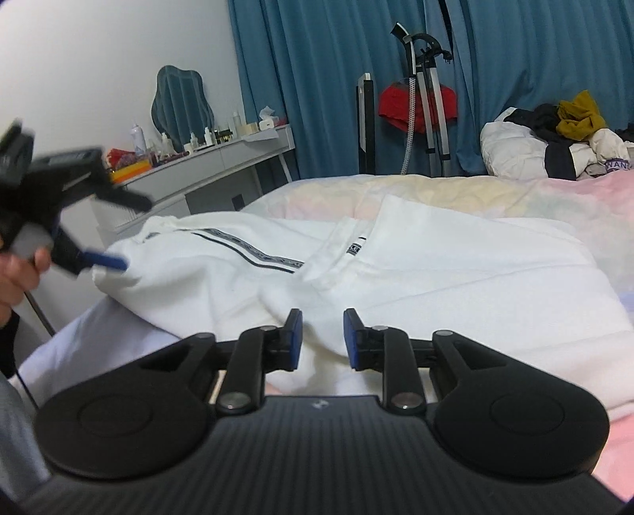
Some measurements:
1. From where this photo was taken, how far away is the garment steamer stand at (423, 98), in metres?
Depth: 1.254 metres.
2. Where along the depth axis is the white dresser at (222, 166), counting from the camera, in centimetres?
145.4 centimetres.
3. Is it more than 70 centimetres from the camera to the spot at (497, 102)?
yes
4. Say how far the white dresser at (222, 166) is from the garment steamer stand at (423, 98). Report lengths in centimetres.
108.5 centimetres
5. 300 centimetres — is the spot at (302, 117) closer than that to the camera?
yes
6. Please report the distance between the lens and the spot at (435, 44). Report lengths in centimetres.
It's 90.6 centimetres away.
